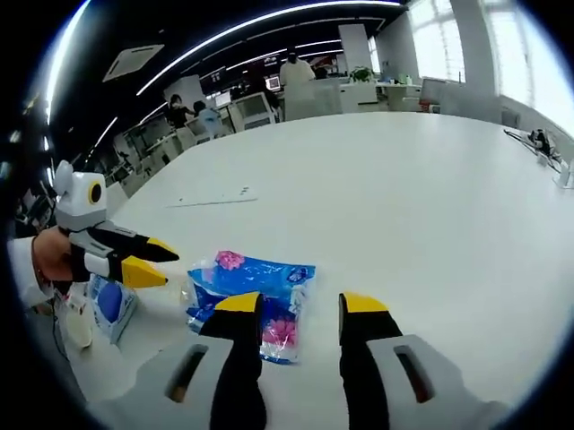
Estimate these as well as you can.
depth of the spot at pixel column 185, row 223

0.331 metres, roughly.

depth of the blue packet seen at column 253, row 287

0.189 metres, roughly.

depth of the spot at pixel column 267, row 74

2.581 metres, roughly.

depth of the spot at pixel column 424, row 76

2.377 metres, roughly.

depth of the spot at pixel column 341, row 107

1.215 metres, roughly.

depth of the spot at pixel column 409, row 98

1.951 metres, roughly.

